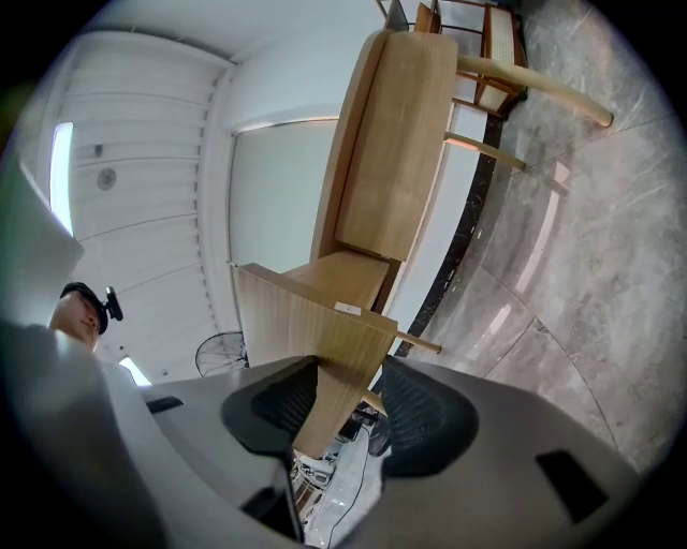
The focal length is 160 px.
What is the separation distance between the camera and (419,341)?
717mm

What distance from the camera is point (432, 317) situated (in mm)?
1060

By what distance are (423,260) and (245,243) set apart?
7.117ft

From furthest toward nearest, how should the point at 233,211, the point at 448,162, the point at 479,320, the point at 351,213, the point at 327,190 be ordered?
1. the point at 233,211
2. the point at 448,162
3. the point at 479,320
4. the point at 351,213
5. the point at 327,190

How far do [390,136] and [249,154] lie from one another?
225.9cm

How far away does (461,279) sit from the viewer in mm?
792

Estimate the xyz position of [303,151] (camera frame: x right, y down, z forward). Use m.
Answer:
(-0.395, -1.164, 1.314)

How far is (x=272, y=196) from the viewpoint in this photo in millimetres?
1609

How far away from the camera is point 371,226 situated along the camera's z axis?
243 mm

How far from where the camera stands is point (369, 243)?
25.4 cm

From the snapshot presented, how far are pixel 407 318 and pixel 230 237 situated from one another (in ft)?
8.488

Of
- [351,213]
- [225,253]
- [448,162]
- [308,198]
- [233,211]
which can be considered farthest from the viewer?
[225,253]

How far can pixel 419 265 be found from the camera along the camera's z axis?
3.407ft

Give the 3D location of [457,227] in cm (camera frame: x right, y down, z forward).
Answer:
(67.7, -27.3, 83.9)

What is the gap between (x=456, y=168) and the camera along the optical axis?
753mm

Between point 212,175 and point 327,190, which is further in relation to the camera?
point 212,175

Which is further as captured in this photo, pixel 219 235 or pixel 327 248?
pixel 219 235

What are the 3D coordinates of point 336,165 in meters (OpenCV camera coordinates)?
(-0.011, -0.147, 0.197)

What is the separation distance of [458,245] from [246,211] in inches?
90.04

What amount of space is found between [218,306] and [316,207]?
252.1 cm

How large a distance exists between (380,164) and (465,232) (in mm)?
904

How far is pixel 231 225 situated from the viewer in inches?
81.06

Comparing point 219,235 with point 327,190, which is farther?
point 219,235
